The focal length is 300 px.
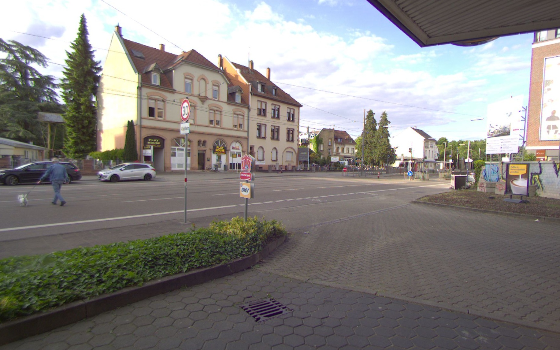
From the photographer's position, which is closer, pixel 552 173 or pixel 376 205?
pixel 376 205

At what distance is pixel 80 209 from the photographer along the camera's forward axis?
33.5 feet

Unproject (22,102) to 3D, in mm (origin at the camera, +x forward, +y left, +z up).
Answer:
(62378, 52247, 14272)

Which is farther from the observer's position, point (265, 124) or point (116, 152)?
point (265, 124)

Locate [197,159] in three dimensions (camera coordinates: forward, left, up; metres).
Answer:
(39.21, 10.63, 1.94)

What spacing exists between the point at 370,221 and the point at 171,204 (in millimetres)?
7346

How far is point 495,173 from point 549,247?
665 inches

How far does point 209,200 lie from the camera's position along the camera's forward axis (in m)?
13.1

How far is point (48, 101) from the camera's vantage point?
63.0 m

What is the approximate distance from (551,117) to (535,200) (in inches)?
1076

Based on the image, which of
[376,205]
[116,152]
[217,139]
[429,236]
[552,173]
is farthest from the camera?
[217,139]

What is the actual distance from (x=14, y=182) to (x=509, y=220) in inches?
1029

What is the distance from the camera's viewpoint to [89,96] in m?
41.9

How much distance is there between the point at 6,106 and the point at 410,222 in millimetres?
75272

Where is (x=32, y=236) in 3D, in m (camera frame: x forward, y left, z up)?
(6.44, 5.22, -1.25)

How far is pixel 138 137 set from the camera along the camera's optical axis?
108ft

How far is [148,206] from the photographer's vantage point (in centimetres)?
1114

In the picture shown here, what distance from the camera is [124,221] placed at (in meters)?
8.71

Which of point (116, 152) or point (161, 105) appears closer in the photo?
point (116, 152)

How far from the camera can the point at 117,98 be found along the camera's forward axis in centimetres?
3574

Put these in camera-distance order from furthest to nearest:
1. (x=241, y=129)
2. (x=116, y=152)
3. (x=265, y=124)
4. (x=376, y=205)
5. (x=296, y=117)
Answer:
1. (x=296, y=117)
2. (x=265, y=124)
3. (x=241, y=129)
4. (x=116, y=152)
5. (x=376, y=205)

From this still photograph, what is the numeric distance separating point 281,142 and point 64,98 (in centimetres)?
3036

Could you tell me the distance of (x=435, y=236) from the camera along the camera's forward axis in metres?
6.80
